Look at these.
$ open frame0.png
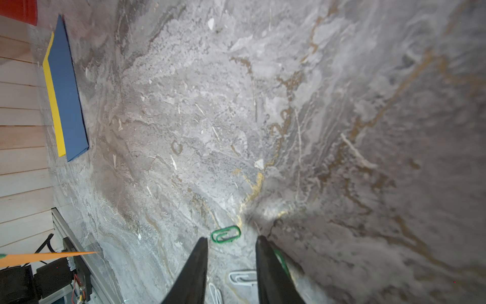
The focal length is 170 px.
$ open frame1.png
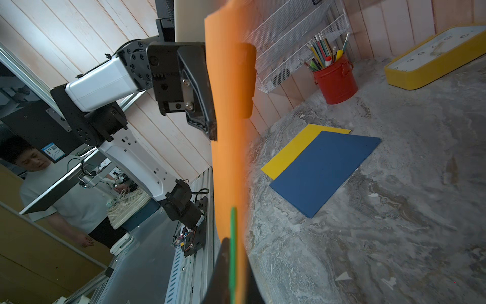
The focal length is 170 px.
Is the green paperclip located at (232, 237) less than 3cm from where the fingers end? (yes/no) yes
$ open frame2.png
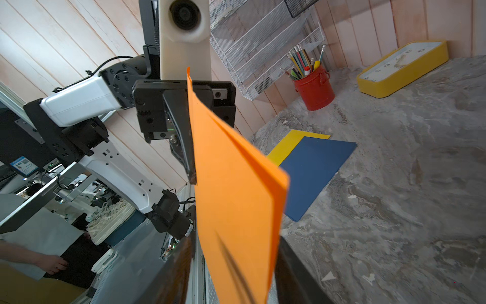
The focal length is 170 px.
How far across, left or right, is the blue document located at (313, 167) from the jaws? 18.7cm right, more or less.
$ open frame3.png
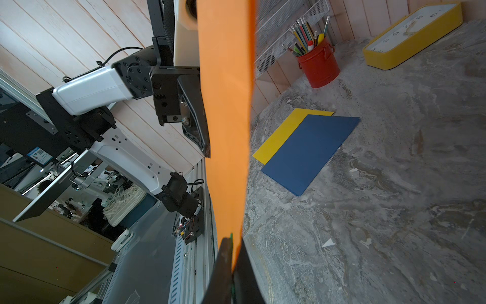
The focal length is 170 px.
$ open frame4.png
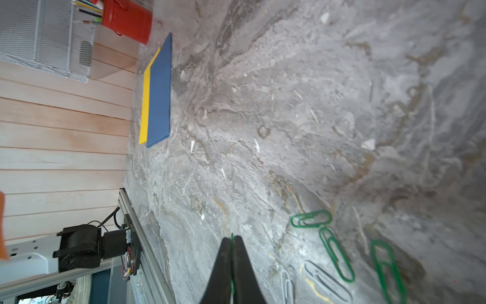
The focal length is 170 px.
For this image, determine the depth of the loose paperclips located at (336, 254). 10.2cm or so.
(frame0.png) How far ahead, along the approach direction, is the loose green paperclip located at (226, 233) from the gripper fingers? About 2.0cm, forward only.
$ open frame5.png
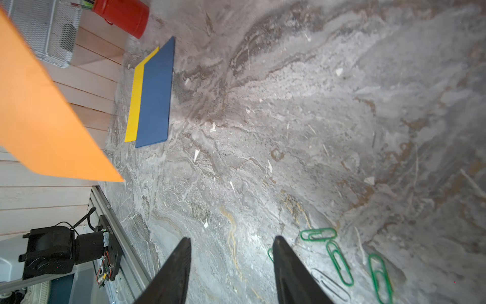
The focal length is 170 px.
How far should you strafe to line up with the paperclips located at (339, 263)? Close to 8.0cm right.
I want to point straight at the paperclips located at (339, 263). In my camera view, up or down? Down.
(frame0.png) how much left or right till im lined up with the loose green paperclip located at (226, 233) That's 0.6cm left.
